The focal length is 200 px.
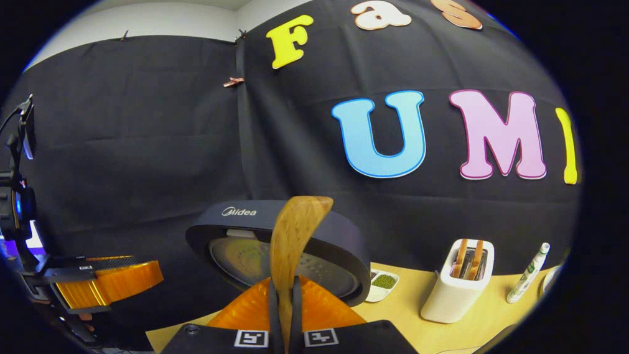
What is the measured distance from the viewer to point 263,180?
85.7cm

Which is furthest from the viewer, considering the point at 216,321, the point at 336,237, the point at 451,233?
the point at 451,233

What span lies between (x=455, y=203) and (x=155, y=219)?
3.920 ft

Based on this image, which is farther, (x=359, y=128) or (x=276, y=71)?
(x=276, y=71)

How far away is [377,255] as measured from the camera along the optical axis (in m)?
0.70

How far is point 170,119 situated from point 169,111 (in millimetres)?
50

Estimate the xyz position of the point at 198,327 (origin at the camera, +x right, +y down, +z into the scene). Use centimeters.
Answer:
(-4.5, 7.2, 5.1)

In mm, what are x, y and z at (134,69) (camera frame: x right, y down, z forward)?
(-850, -640, 546)

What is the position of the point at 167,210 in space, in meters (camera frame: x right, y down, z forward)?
(-0.673, 0.170, 0.735)

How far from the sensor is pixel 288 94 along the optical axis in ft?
2.61

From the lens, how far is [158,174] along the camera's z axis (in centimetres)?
70.8

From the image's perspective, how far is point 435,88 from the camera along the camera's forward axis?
0.51 metres

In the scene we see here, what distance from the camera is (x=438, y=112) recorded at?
0.53 metres

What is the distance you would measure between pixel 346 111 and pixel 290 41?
506 mm

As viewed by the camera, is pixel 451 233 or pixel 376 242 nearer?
pixel 451 233

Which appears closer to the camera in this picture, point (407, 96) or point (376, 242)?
point (407, 96)

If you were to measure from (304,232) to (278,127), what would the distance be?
2.513ft

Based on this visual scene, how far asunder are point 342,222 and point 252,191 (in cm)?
78.7

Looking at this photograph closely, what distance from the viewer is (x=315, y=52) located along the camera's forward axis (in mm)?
692

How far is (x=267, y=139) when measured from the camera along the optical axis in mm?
849

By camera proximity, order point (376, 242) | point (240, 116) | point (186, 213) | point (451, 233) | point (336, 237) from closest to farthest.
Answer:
point (336, 237)
point (451, 233)
point (376, 242)
point (186, 213)
point (240, 116)

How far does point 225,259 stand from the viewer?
21.5 centimetres

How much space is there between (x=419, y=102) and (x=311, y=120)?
0.41 meters
